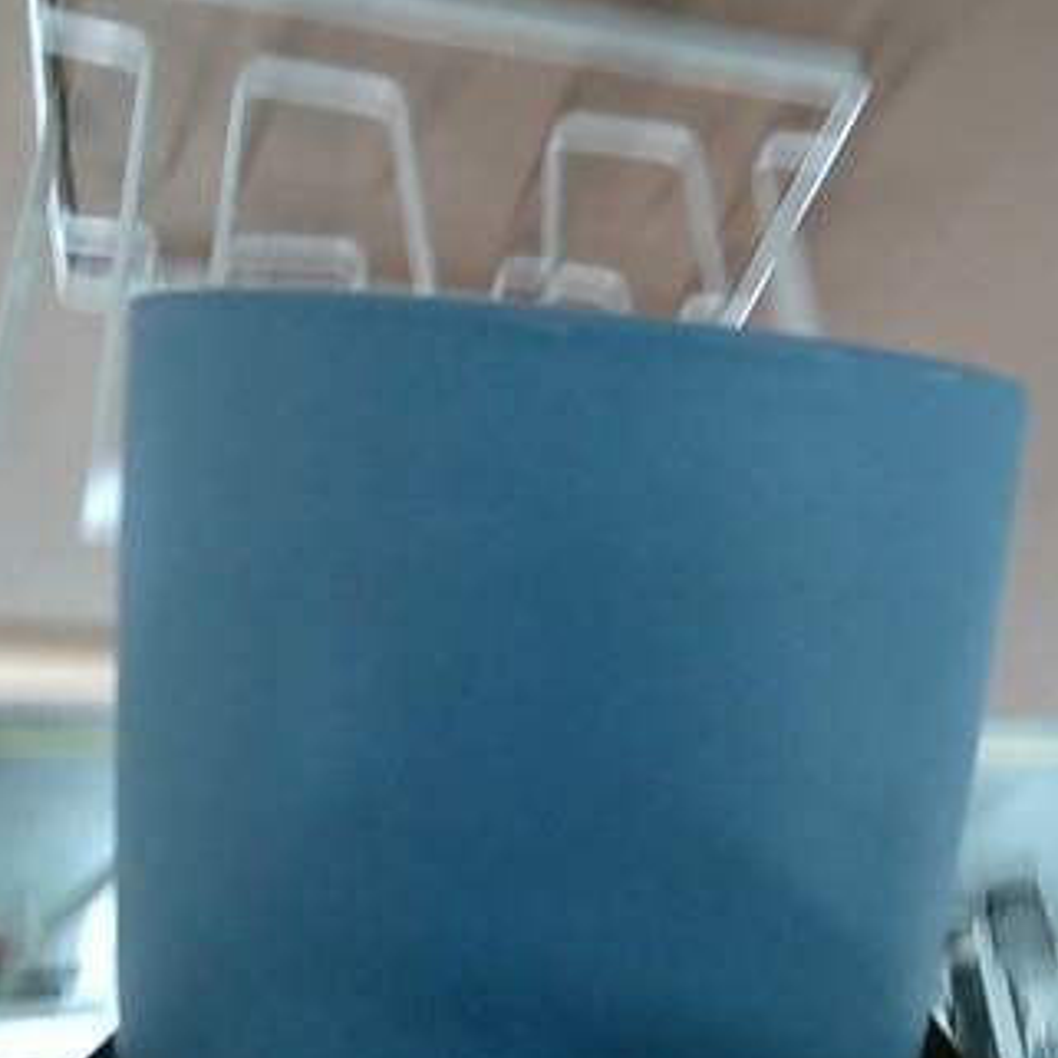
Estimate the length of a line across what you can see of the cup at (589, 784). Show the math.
Actual size: about 6.7 cm
Opposite edges: (119, 771), (962, 796)
Apparent size = sqrt((962 - 119)^2 + (796 - 771)^2) = 843 px
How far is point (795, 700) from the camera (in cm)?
9.0
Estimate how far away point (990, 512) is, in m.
0.10
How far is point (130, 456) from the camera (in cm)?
9.9
